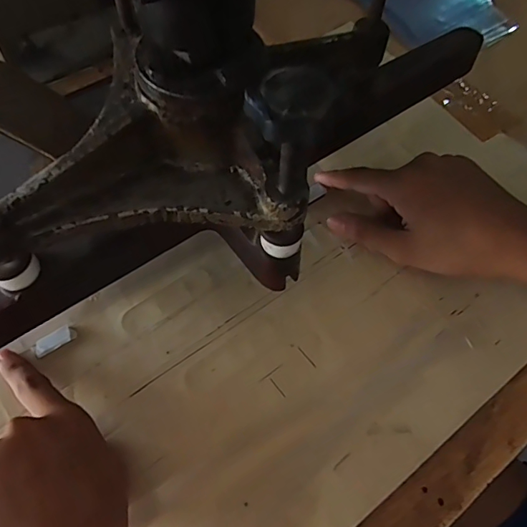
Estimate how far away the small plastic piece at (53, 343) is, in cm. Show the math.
Opposite edges: (34, 352), (72, 331)
Real size ≈ 2.8 cm
Size in the image = sqrt((72 - 34)^2 + (352 - 331)^2) = 43 px
Focal length ≈ 460 px
Depth = focal length * real size / size in the image = 460 * 2.8 / 43 = 30.0 cm
